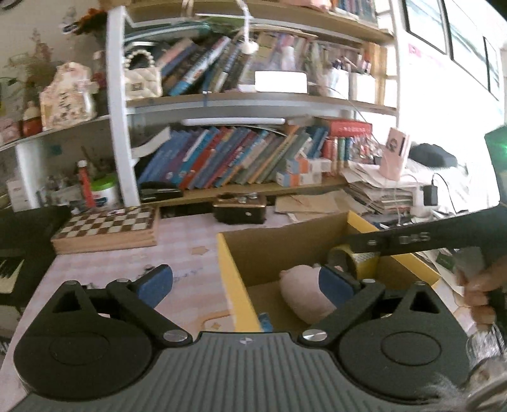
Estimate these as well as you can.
The overall length of the brown radio-like box works out to 13.1 cm.
The span of the brown radio-like box from edge to edge is 7.8 cm.
Taking depth into account, the brown radio-like box near x=231, y=208 and the chessboard case near x=129, y=228 are 25.2 cm apart.
Of the pink plush near x=301, y=293 and the chessboard case, the one with the larger depth is the chessboard case.
